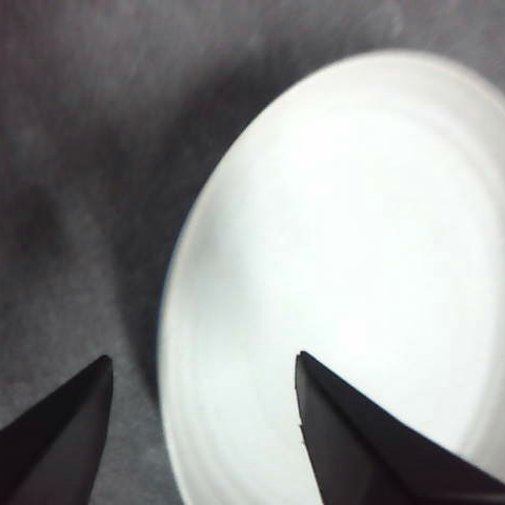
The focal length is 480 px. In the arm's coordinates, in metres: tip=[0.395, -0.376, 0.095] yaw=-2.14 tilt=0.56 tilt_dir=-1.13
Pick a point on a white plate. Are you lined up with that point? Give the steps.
White plate: at (358, 234)
Going straight down, the gripper lands at: (169, 352)
Error right in the image: about 0.083 m
Error up in the image: about 0.045 m
Image right, in the arm's axes = (cos(yaw), sin(yaw)) = (cos(-2.14), sin(-2.14)) = (-0.539, -0.842)
Image up, in the arm's axes = (-sin(yaw), cos(yaw)) = (0.842, -0.539)
Move = error right * image right + error up * image up = 0.083 * (-0.539, -0.842) + 0.045 * (0.842, -0.539) = (-0.007, -0.094) m
Target = tip + move = (0.395, -0.376) + (-0.007, -0.094) = (0.388, -0.470) m
Length of the move = sqrt((-0.007)^2 + (-0.094)^2) = 0.094 m
Lined up (within 0.02 m)? 0.094 >= 0.02, so no
